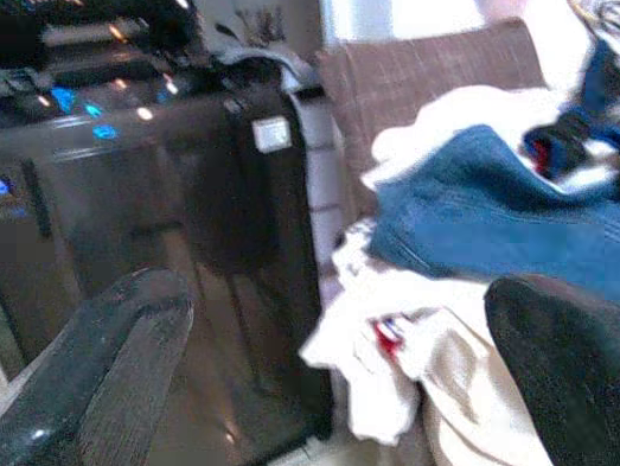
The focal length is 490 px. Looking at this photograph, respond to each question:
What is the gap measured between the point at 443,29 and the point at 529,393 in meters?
0.817

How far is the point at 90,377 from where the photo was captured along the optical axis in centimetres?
6.2

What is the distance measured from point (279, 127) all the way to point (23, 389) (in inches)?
29.07

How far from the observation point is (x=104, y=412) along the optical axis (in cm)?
6.4

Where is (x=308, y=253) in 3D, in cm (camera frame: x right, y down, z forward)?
(-0.2, 3.7, 87.7)

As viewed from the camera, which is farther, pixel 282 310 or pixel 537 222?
pixel 282 310

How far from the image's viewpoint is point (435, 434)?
40.0 centimetres

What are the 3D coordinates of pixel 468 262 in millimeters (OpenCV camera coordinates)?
(115, 22, 353)

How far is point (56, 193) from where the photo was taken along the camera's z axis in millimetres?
684

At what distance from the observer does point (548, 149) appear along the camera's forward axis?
1.185 ft

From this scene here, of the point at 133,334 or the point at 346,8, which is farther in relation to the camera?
the point at 346,8

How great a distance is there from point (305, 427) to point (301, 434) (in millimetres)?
18

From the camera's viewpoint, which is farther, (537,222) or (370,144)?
(370,144)

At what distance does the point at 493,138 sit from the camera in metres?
0.347

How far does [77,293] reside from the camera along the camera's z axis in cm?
73.0

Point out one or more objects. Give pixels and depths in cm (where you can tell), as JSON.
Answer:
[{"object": "brown woven chair", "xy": [420, 70], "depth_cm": 58.6}, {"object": "black top-loading washing machine", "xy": [148, 230]}]

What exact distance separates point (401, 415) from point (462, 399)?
0.321 feet

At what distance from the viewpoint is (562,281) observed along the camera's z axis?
8.8 centimetres
